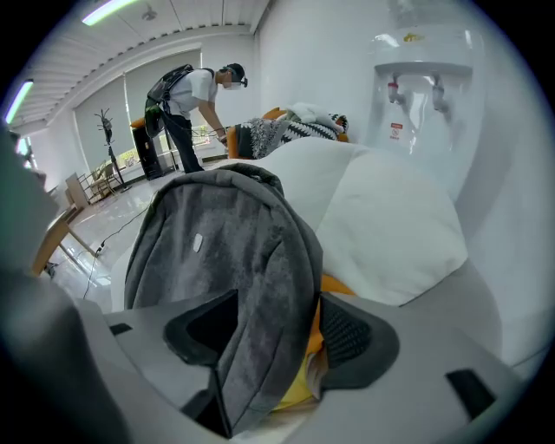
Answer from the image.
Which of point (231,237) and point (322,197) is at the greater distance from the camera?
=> Point (322,197)
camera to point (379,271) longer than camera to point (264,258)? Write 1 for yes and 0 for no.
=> 1
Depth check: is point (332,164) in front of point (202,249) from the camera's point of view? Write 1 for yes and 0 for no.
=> 0
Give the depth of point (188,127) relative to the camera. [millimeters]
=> 921 mm
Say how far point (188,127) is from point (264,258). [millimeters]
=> 1528 mm
